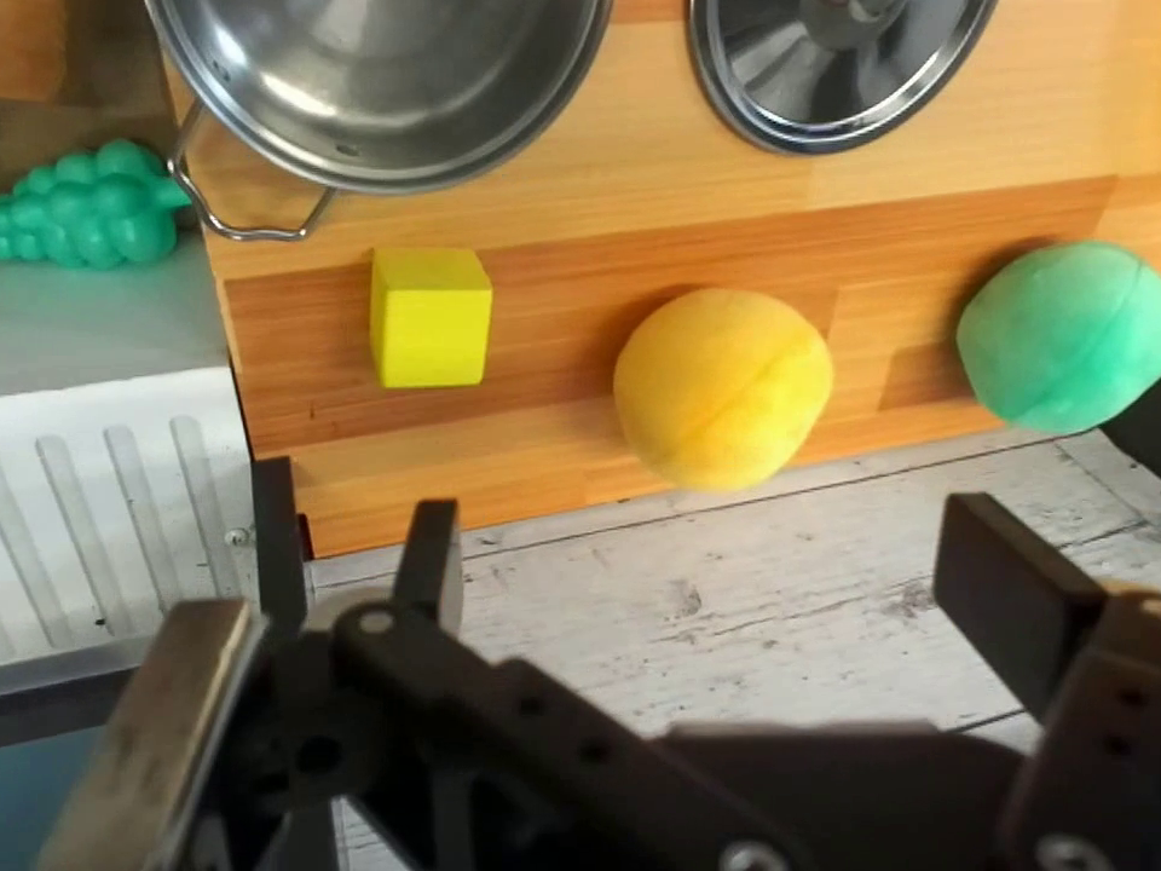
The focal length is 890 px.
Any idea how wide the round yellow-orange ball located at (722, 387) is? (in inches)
2.4 inches.
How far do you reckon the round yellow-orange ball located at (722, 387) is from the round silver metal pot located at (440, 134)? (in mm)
99 millimetres.
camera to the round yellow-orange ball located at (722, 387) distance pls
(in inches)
9.6 inches.
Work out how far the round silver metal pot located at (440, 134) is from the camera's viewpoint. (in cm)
21.9 centimetres.
